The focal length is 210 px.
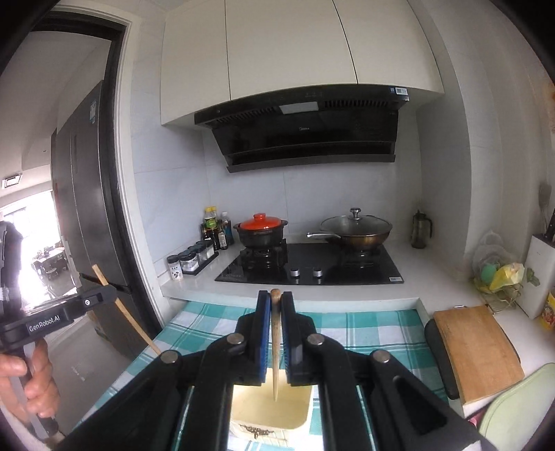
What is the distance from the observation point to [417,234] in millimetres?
928

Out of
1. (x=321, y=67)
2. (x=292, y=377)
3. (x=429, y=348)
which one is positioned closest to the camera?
(x=292, y=377)

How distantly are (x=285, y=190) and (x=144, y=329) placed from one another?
1.099m

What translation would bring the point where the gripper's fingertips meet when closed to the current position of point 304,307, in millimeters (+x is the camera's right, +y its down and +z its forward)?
(100, 190, 555)

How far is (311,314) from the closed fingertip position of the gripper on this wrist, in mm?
594

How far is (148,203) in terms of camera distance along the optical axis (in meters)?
0.792

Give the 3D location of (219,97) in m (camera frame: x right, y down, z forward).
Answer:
(-0.223, -0.586, 0.713)

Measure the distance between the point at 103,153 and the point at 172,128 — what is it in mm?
393

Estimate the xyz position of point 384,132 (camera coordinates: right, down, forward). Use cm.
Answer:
(50.8, -49.4, 79.3)

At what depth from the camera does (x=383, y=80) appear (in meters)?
0.545

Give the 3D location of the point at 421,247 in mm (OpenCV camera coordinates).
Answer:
(769, 41, 914)

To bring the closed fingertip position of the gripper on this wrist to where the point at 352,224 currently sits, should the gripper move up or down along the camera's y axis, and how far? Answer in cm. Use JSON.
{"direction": "up", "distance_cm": 10.0}

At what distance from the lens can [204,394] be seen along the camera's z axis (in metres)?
0.052

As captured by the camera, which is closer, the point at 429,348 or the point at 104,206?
the point at 429,348

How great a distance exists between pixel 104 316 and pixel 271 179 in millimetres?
1516

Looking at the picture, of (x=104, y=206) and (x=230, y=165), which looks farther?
(x=230, y=165)

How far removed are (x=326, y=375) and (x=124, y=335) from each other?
1579 mm

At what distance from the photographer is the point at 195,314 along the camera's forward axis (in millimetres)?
736

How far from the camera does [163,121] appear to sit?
0.804 meters

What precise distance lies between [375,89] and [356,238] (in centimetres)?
58.0

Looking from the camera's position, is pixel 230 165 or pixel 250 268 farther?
pixel 230 165

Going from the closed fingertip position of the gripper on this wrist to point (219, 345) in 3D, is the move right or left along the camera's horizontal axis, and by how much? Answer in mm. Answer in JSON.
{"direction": "left", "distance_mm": 23}

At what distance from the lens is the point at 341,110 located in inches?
30.32

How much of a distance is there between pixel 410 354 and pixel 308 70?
0.991m

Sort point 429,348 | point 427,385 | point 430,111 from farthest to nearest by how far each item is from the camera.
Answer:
1. point 430,111
2. point 429,348
3. point 427,385

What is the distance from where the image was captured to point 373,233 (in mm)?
744

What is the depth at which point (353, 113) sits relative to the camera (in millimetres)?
766
